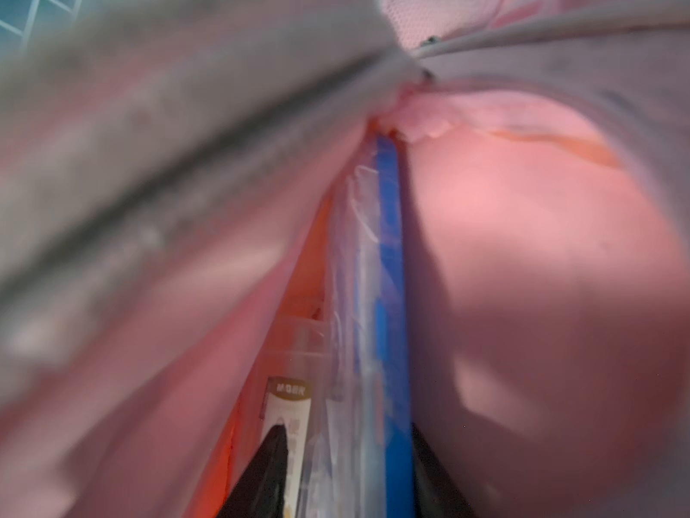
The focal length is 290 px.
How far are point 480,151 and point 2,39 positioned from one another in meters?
0.692

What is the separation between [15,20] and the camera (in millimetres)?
434

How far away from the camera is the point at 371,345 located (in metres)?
0.079

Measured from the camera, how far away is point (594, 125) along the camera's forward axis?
0.067 m

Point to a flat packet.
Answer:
(387,269)

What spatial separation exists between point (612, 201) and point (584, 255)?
1.2 cm

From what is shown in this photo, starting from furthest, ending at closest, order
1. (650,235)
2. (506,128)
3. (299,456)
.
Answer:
(299,456) → (506,128) → (650,235)

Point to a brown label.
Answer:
(288, 393)

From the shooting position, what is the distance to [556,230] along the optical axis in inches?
2.85

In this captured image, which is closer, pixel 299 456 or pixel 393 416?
pixel 393 416

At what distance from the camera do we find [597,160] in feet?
0.226

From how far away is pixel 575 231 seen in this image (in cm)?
7.0

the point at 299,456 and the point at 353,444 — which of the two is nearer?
the point at 353,444

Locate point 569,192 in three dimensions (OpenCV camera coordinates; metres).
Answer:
(0.053, -0.015, 0.071)

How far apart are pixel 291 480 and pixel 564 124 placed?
5.01 inches

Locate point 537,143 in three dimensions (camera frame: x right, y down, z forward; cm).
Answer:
(5.0, -2.8, 7.8)

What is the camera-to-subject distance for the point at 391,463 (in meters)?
0.069

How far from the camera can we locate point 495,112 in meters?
0.080
